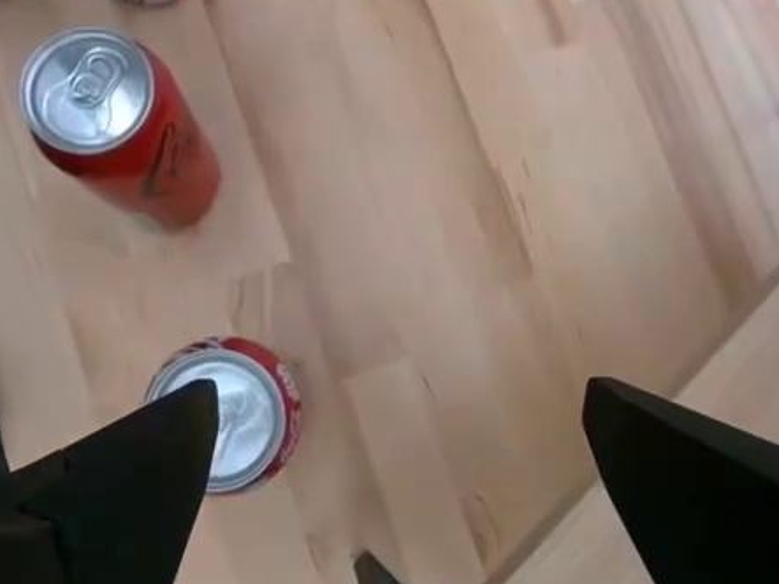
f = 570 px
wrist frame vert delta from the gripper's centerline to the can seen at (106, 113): 1.8 in up
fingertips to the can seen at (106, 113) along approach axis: 5.8 in
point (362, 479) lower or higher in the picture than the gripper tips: lower
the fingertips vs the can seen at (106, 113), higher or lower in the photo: lower
